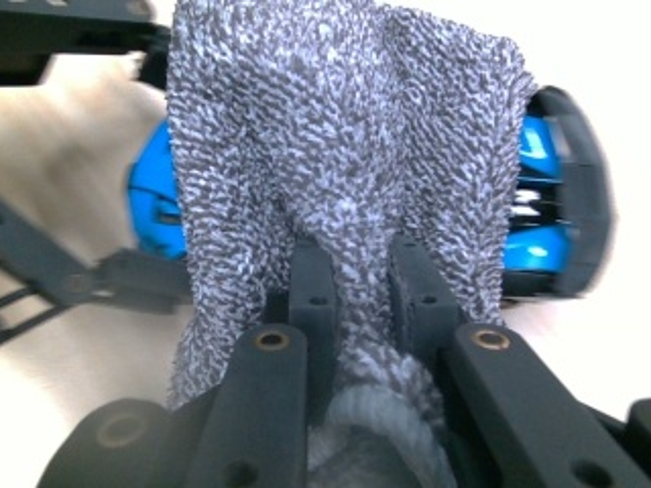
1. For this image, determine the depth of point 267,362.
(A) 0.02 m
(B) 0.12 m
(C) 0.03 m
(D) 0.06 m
D
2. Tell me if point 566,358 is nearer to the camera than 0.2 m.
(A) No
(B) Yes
B
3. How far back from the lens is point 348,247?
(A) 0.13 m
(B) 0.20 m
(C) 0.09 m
C
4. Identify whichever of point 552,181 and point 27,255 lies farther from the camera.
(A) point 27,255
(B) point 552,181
B
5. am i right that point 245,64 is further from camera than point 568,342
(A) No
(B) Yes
A
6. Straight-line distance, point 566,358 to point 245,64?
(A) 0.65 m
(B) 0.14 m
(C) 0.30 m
B
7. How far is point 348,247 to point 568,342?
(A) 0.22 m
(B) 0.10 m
B
